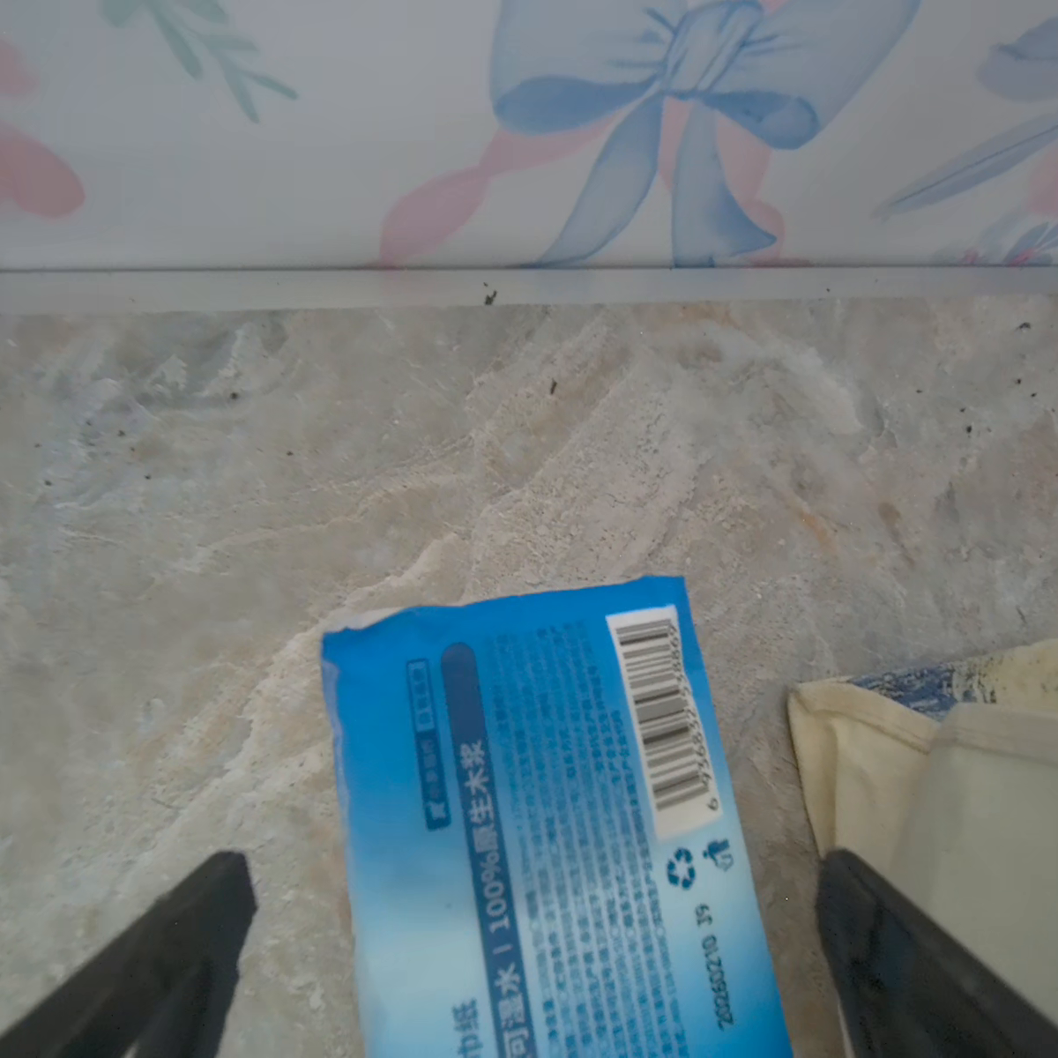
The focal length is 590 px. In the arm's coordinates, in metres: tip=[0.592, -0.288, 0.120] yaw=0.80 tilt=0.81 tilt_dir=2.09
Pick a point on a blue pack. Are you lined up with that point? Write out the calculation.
Blue pack: at (551, 887)
Spot straight below the gripper: (498, 844)
Gap right in the image ≈ 0.012 m
Gap up in the image ≈ -0.008 m
Image right, in the arm's axes = (cos(yaw), sin(yaw)) = (cos(0.80), sin(0.80)) = (0.697, 0.717)
Image up, in the arm's axes = (-sin(yaw), cos(yaw)) = (-0.717, 0.697)
Move = gap right × image right + gap up × image up = 0.012 × (0.697, 0.717) + (-0.008) × (-0.717, 0.697) = (0.014, 0.003) m
Target = tip + move = (0.592, -0.288) + (0.014, 0.003) = (0.606, -0.285) m
Distance to move = √(0.014² + 0.003²) = 0.014 m
Lined up (within 0.02 m)? 0.014 < 0.02, so yes
